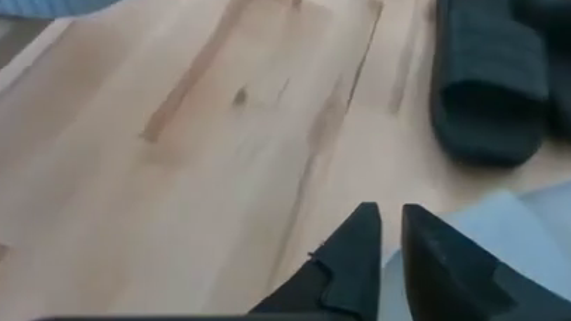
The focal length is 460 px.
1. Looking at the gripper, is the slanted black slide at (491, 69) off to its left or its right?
Right!
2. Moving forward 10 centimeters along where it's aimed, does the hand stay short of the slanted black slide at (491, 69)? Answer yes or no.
yes
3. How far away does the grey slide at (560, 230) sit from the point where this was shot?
The camera is 34.8 centimeters from the grey slide at (560, 230).
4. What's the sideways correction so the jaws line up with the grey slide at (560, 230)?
15.0 centimeters right, approximately.
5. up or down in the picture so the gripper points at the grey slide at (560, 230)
Needs to go down.
